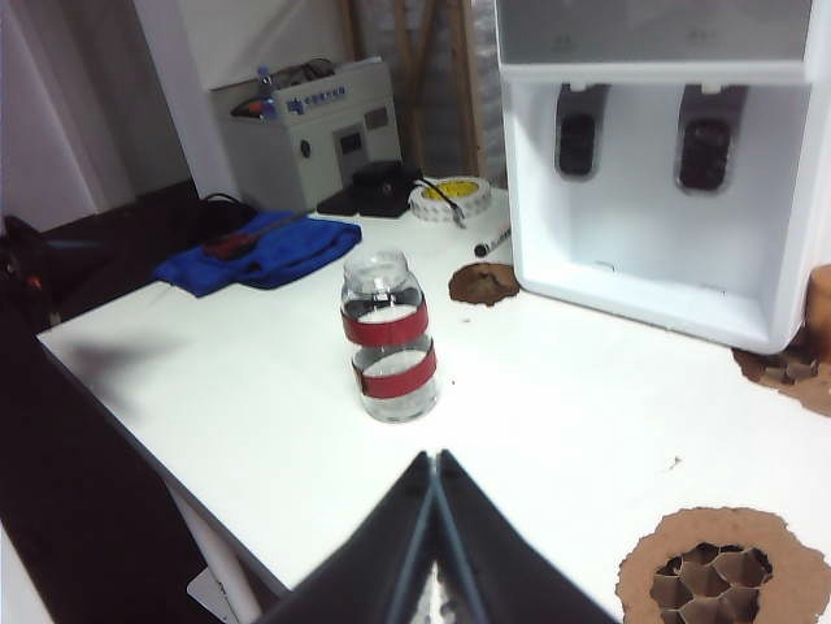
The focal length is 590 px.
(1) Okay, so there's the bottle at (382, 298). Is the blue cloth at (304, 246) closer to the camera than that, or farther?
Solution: Farther.
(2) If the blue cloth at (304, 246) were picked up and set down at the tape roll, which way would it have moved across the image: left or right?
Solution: Right.
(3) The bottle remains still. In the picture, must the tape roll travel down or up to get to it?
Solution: Down.
